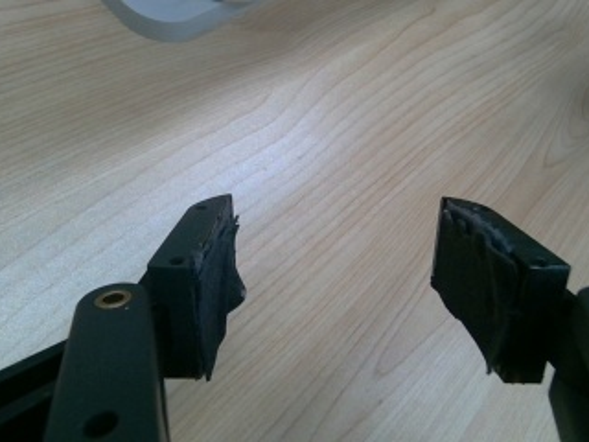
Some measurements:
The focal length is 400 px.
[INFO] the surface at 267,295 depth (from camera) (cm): 16.3
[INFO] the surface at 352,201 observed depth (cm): 19.3
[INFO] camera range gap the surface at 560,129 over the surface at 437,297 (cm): 8.7
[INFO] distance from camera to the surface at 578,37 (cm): 33.7
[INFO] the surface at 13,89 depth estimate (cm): 15.4
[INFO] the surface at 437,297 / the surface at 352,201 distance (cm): 6.2
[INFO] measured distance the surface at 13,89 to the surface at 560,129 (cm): 32.2
